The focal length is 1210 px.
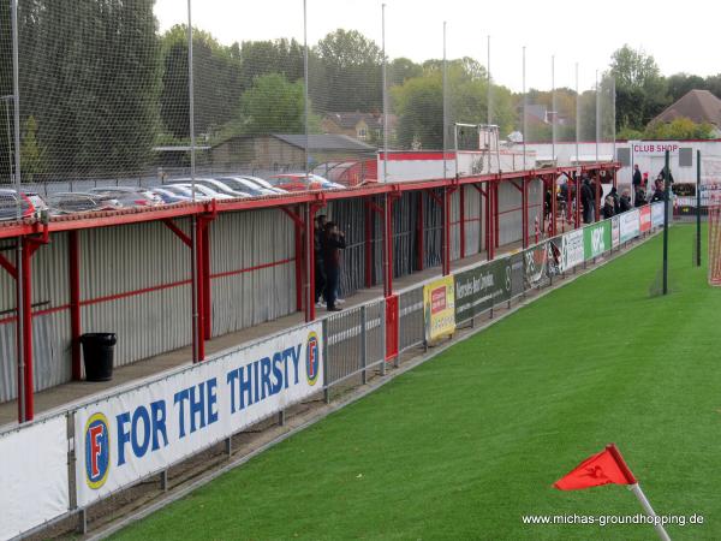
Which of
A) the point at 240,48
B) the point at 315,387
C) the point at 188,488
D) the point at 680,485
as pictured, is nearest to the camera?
the point at 680,485

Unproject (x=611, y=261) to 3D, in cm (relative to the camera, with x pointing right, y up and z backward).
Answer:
(819, 29, -3947)

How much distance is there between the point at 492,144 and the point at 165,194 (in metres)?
19.3

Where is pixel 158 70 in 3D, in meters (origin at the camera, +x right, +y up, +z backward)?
(-2.93, 2.90, -17.50)

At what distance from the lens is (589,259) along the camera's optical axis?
37875mm

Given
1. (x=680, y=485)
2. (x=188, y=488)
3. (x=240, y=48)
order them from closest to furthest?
(x=680, y=485), (x=188, y=488), (x=240, y=48)

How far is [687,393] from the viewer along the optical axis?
48.2 feet

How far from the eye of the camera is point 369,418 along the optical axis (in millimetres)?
16422

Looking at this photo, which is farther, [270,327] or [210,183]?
[270,327]

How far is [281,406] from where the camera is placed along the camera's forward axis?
1580 cm

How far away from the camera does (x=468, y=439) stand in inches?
556

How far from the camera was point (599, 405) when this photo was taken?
14.2m

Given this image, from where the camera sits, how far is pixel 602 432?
1282 centimetres

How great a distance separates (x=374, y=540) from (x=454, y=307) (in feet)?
43.3

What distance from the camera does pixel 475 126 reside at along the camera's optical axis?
113 ft

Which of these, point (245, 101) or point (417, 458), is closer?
point (417, 458)

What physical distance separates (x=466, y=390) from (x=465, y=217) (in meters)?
24.8

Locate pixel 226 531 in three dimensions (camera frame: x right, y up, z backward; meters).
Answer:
(-1.26, -2.45, -11.34)

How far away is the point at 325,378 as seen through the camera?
1731cm

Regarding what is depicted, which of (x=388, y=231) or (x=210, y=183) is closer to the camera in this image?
(x=210, y=183)

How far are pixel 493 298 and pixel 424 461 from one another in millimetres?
13257

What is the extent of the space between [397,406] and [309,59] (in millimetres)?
8902

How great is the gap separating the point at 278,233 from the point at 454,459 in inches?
603
